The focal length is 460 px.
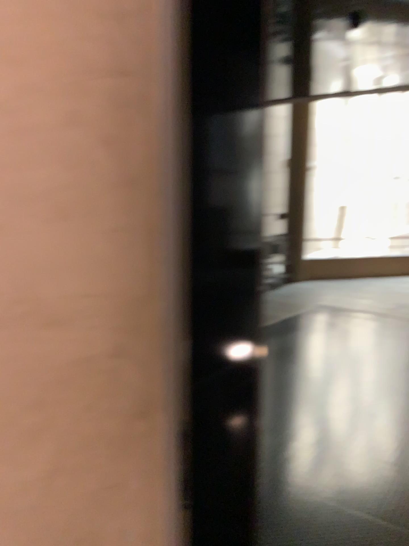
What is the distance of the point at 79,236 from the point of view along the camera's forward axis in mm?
668

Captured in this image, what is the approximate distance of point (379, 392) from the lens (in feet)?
12.5

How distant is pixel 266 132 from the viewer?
39.7 inches

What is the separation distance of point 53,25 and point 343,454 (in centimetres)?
293

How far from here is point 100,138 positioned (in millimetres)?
668

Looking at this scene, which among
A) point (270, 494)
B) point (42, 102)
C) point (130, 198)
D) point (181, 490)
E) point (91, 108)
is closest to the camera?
point (42, 102)

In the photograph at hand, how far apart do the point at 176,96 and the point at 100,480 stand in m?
0.63

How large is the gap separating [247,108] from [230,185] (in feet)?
0.55

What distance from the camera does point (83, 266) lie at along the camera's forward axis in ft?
2.22

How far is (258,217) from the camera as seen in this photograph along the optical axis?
1.03 m

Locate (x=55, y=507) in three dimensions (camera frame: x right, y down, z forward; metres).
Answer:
(-0.23, 0.36, 0.71)

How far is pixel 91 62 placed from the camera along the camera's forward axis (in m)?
0.64

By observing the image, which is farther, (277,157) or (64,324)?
(277,157)

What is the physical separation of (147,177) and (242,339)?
18.3 inches

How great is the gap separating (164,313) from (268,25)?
649 mm

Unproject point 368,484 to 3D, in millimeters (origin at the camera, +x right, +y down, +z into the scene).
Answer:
(921, 1200, 2596)

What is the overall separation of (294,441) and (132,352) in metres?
2.61

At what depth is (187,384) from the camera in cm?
84

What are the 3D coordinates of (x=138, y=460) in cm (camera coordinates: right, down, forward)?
(-12, 33, 80)

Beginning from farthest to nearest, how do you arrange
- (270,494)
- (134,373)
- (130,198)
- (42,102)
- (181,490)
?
(270,494) → (181,490) → (134,373) → (130,198) → (42,102)

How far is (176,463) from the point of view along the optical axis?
85cm

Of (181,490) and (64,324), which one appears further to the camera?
(181,490)

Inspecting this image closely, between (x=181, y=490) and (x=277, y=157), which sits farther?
(x=277, y=157)
